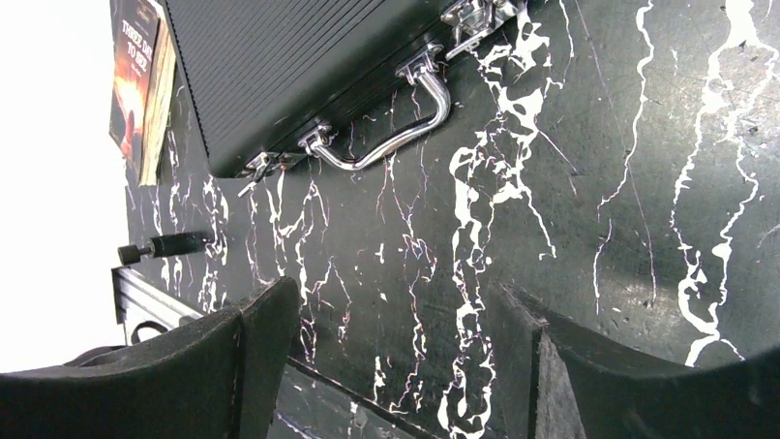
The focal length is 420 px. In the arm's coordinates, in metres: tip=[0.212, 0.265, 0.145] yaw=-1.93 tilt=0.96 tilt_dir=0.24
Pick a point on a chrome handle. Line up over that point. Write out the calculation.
Chrome handle: at (420, 70)
Going straight down, the gripper lands at: (533, 243)
Gap right in the picture ~ -0.059 m
Gap up in the picture ~ 0.102 m
Picture right, in the arm's axes = (cos(yaw), sin(yaw)) = (cos(-1.93), sin(-1.93)) = (-0.352, -0.936)
Picture up, in the arm's axes = (-sin(yaw), cos(yaw)) = (0.936, -0.352)
Move = gap right * picture right + gap up * picture up = -0.059 * (-0.352, -0.936) + 0.102 * (0.936, -0.352) = (0.116, 0.019) m
New position = tip + move = (0.212, 0.265) + (0.116, 0.019) = (0.328, 0.284) m
Distance to move = sqrt(0.116**2 + 0.019**2) = 0.118 m
Lined up already (within 0.02 m)? 0.118 >= 0.02, so no
